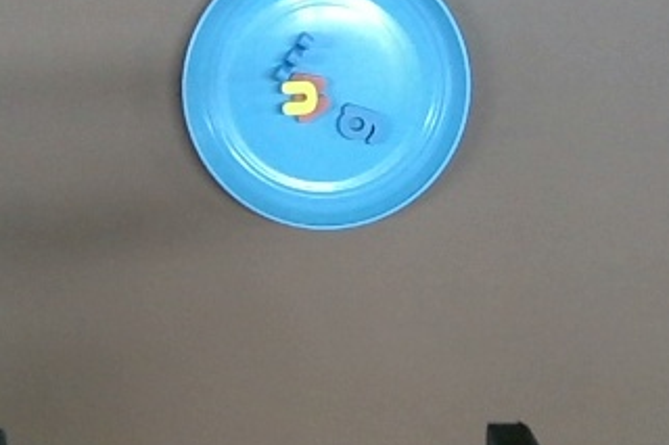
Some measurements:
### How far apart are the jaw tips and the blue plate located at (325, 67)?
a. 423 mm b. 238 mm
a. 423 mm

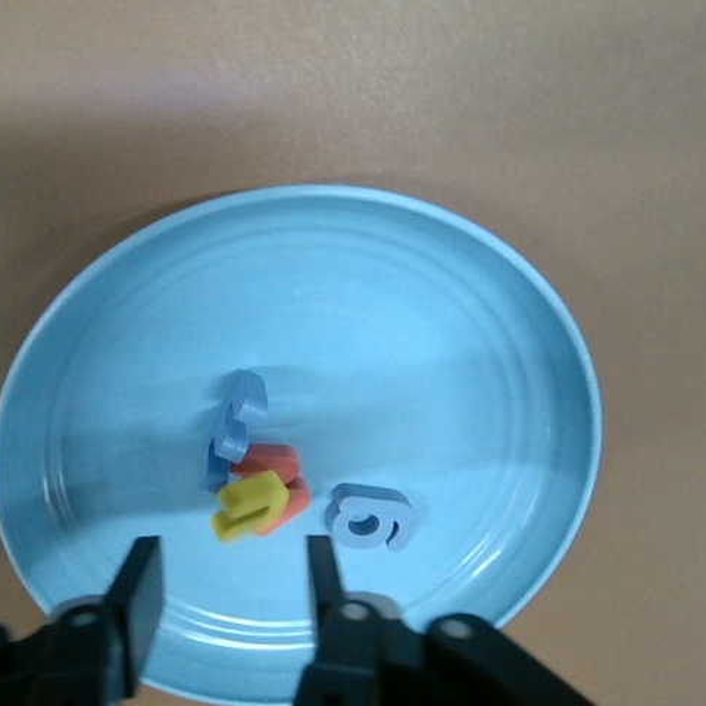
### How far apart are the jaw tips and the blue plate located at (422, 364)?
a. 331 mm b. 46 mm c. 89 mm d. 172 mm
c. 89 mm

